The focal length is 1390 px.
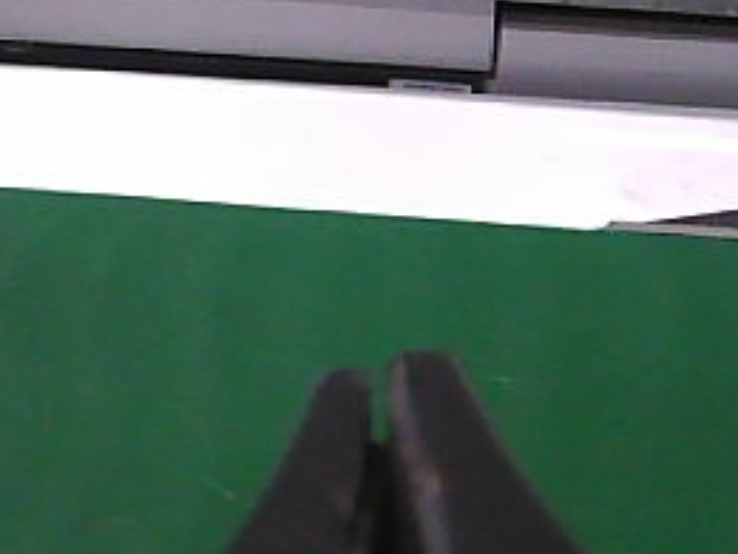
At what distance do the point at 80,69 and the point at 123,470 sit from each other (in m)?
0.322

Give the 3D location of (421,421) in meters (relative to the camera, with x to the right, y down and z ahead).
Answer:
(0.004, 0.010, 0.101)

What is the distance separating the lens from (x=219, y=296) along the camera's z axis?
422 millimetres

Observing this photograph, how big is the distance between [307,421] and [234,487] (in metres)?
0.271

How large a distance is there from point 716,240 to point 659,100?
7.87 inches

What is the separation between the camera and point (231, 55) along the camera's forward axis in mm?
640

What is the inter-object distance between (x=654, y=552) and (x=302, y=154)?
11.33 inches

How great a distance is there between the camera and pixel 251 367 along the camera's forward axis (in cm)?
40.1

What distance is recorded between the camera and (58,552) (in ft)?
1.158

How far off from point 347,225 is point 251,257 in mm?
33

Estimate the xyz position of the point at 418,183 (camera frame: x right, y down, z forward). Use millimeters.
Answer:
(21, -39, 582)

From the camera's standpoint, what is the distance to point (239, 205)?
0.454 m

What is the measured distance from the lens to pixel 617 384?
397 millimetres

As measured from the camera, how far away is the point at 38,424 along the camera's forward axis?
1.257 feet

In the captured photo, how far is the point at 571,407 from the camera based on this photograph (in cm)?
39.0

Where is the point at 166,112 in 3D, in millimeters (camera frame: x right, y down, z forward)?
(-91, -73, 620)

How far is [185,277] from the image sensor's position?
1.409 feet
